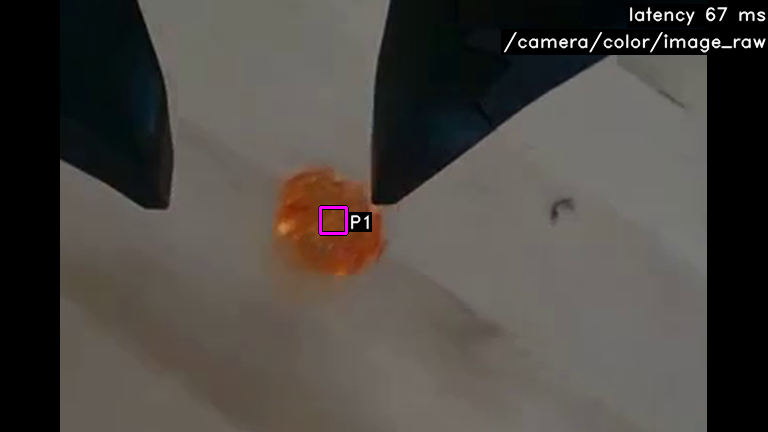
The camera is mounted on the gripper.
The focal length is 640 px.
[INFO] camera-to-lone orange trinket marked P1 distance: 14 cm
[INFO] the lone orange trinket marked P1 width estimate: 2 cm
